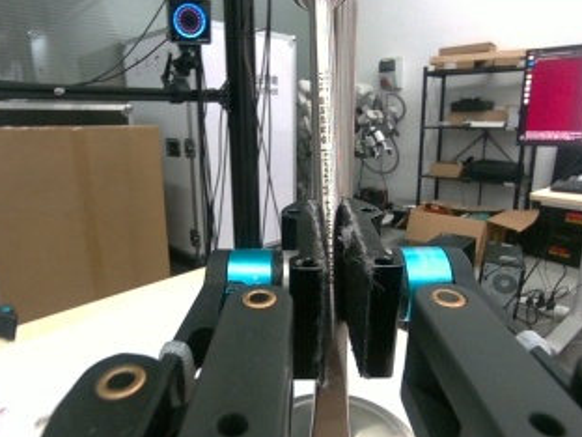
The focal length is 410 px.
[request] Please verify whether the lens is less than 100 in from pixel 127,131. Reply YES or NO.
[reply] YES.
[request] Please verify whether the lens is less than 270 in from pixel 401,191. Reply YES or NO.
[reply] YES.
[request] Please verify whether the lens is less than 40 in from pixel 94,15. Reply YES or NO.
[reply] NO.
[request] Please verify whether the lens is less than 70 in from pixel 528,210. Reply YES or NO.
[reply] NO.
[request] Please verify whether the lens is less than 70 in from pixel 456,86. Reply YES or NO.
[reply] NO.
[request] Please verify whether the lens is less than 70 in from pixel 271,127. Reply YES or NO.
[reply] NO.
